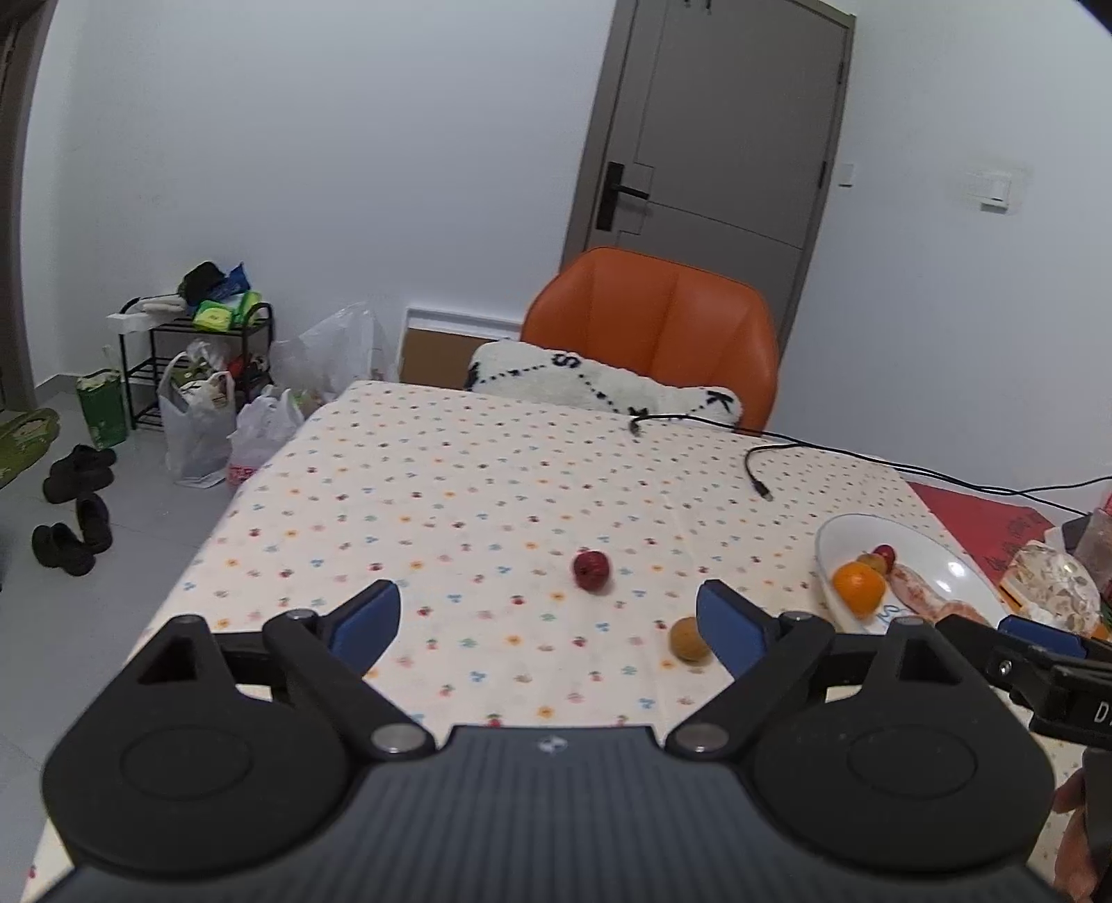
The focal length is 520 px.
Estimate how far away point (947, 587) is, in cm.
34.5
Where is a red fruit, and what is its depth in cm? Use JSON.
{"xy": [592, 565], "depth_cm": 30.9}
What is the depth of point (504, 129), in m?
1.384
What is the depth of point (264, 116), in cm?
126.0
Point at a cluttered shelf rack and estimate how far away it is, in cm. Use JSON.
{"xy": [140, 374], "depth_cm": 155.1}
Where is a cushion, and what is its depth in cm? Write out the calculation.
Pixel: (522, 371)
Opposite edges: (470, 363), (741, 406)
Size in pixels = sqrt((741 - 470)^2 + (406 - 363)^2) = 274 px
Real size ≈ 46.6 cm
Depth = focal length * real size / size in pixels = 520 * 46.6 / 274 = 88.4 cm
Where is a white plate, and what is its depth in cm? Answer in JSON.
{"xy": [843, 537], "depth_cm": 37.1}
